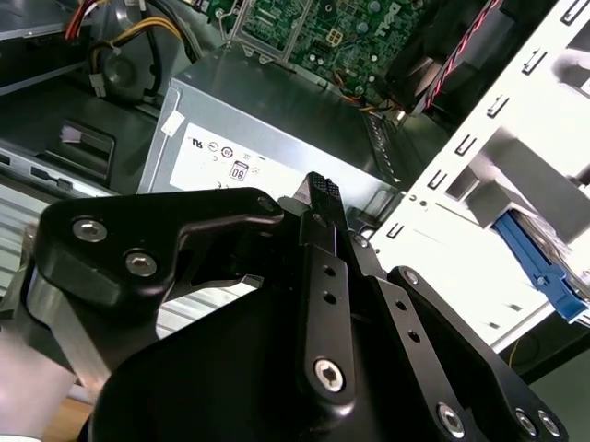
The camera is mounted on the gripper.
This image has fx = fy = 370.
- From where this photo was taken, how far away is the disk @ x=539, y=267?
- 29.1 cm
- From where this photo was taken, how far away is the surface at x=435, y=287?
- 46.3 cm
- Compared with the surface at x=264, y=110, is the surface at x=576, y=86 closer to the camera?
- no
